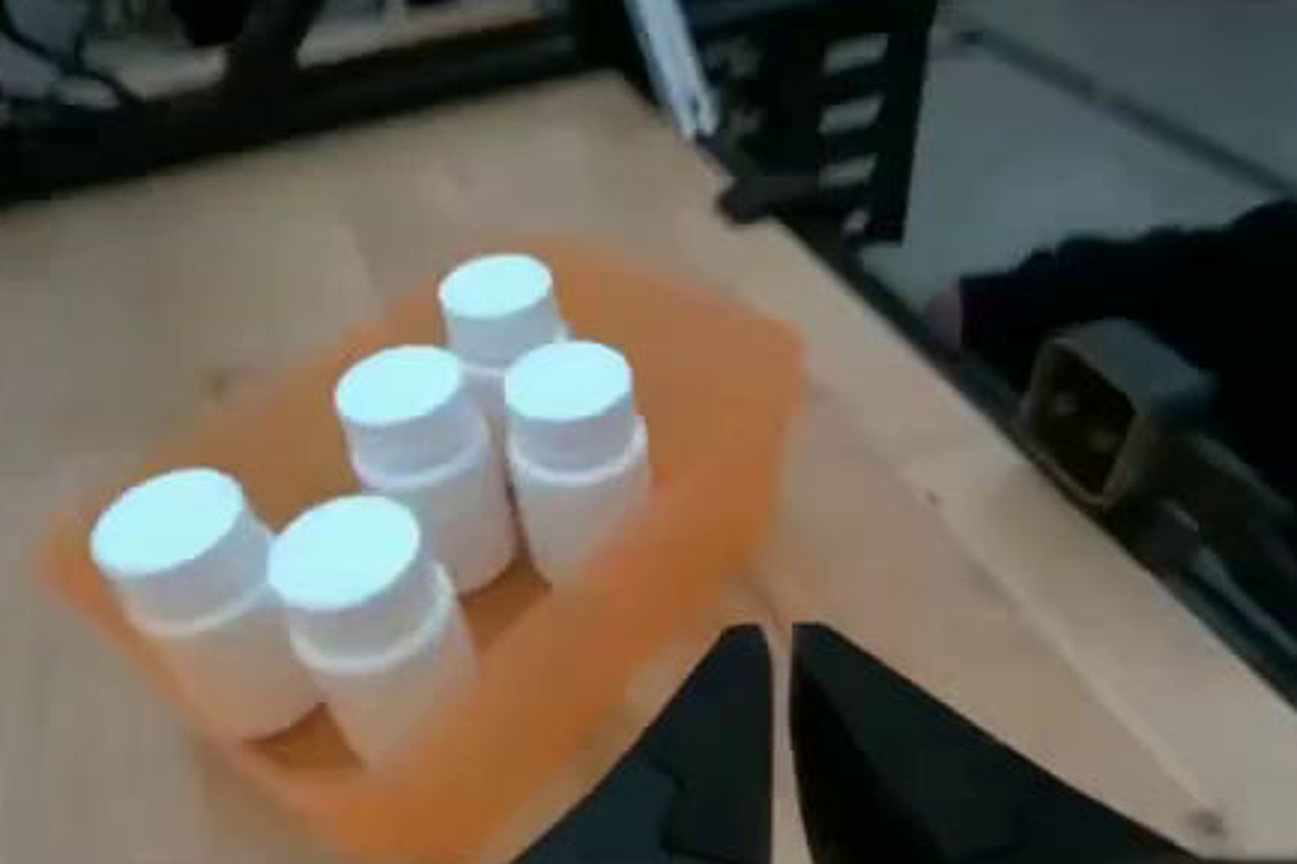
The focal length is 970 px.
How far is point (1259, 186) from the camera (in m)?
1.863
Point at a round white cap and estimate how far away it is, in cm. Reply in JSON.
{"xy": [177, 539], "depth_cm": 22.5}
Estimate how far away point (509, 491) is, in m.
0.292
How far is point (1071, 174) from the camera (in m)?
1.925
